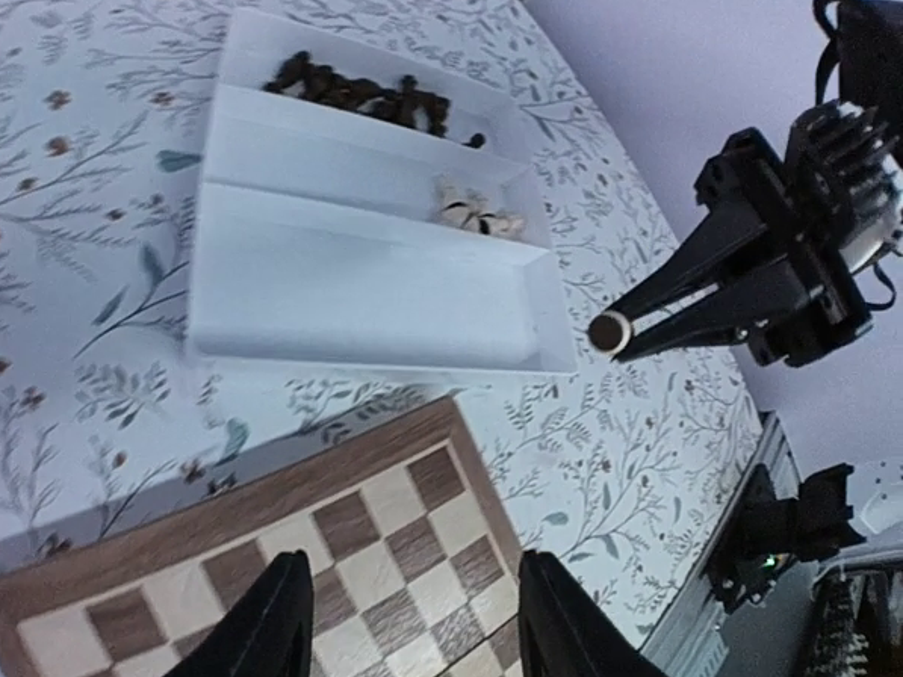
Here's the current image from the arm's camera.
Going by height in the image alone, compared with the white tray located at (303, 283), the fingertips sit lower.
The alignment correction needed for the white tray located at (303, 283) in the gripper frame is 69 millimetres left and 29 millimetres down.
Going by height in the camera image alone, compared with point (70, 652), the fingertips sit higher.
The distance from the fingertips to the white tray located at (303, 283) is 238 millimetres.
